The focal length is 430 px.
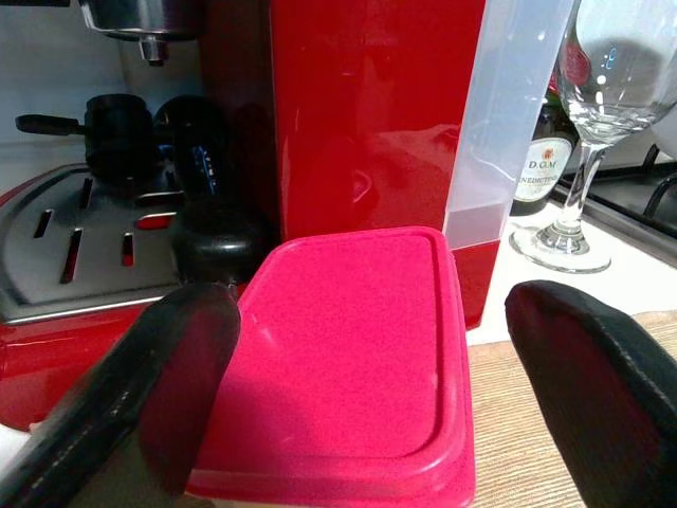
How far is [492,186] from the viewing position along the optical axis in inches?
7.17

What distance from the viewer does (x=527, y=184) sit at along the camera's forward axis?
0.34 m

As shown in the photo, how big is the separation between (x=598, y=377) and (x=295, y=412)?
61 mm

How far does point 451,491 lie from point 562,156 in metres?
0.31

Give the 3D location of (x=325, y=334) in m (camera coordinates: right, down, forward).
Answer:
(-0.005, 0.022, 0.121)

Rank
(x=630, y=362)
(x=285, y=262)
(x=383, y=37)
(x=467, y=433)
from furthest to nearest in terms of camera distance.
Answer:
(x=285, y=262)
(x=383, y=37)
(x=467, y=433)
(x=630, y=362)

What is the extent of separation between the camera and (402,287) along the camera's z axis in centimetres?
13.8

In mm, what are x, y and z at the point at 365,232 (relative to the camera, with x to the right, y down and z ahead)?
(9, -10, 171)

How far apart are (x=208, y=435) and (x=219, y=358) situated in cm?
1.6

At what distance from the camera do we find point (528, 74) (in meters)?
0.16

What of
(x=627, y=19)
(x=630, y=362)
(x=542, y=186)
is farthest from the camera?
(x=542, y=186)

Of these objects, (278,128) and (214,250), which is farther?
(214,250)

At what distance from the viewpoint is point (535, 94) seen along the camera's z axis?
0.17 meters

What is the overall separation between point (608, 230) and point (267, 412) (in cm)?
34.5

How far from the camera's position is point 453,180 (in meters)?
0.17

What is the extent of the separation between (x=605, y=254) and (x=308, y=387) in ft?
0.92

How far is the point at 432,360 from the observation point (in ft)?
0.36

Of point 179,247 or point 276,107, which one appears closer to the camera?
point 276,107

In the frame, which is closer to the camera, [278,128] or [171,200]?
[278,128]

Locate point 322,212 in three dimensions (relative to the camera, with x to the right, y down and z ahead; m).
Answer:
(-0.008, -0.018, 0.164)

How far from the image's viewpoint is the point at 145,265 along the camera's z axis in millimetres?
199

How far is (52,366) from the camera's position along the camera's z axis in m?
0.16

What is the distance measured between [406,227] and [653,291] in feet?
0.67
